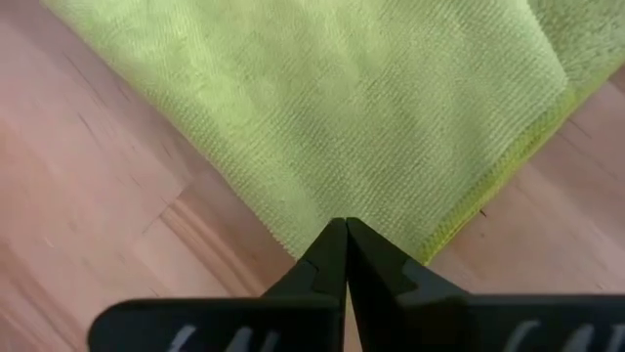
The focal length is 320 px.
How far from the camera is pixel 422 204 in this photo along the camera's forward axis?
12.0 centimetres

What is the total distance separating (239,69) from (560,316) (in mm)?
121

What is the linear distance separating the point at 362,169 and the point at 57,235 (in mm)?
126

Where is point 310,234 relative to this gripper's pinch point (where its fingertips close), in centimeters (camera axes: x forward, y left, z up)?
(1.2, 1.3, -0.3)

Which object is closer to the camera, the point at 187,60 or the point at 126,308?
the point at 126,308

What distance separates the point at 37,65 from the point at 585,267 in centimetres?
23.5

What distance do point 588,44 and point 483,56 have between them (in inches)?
1.49

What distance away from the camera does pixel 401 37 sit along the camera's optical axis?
4.81 inches

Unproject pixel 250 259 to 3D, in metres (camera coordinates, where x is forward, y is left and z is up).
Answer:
(0.125, 0.026, -0.032)

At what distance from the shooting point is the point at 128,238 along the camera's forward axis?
127 mm

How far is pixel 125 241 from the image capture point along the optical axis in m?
0.13

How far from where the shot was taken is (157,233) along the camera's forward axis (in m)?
0.13

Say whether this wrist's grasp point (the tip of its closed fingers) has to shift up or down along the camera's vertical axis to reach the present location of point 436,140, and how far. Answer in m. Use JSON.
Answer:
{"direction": "up", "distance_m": 0.033}

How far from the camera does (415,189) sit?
12.0cm

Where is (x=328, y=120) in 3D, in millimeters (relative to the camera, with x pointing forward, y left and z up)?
(123, -4, 22)

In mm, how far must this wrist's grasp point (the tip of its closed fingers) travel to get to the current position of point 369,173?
25

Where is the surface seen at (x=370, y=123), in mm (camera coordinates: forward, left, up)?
(122, -20, 21)

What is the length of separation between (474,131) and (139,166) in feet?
0.43

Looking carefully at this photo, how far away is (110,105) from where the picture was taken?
0.13 m

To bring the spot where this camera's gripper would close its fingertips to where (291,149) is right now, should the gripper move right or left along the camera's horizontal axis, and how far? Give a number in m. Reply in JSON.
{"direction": "left", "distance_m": 0.021}

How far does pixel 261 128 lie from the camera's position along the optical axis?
4.87 inches

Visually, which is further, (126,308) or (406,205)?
(406,205)

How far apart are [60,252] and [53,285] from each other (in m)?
0.01

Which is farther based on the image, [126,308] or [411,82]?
[411,82]

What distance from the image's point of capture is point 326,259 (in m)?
0.07
